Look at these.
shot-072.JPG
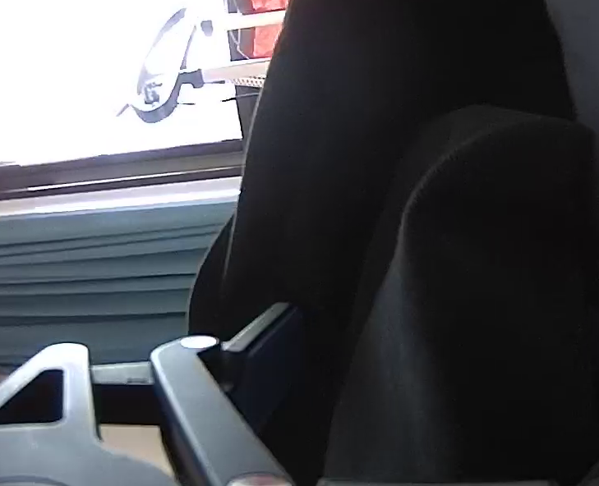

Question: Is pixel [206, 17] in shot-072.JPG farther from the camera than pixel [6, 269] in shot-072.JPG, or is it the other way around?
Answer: pixel [6, 269] in shot-072.JPG

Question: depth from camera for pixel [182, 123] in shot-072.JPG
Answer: ~6.6 ft

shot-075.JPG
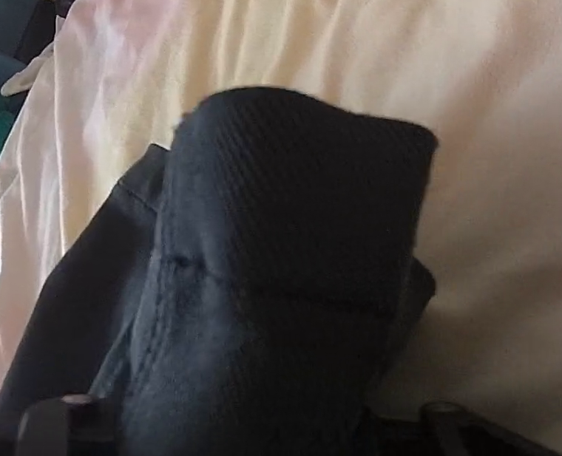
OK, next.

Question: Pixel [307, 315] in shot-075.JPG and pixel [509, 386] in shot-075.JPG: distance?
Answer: ~0.2 ft

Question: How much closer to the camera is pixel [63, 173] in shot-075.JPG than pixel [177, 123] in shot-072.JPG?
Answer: 5.3 ft

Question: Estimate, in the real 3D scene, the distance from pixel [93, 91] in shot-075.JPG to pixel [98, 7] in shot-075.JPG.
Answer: ~0.4 ft

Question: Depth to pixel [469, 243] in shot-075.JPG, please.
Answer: ~0.4 ft

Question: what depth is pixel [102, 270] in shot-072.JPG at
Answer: ~6.9 ft

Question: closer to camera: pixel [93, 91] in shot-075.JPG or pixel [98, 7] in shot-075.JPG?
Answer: pixel [93, 91] in shot-075.JPG

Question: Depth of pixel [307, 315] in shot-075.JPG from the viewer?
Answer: ~0.2 ft

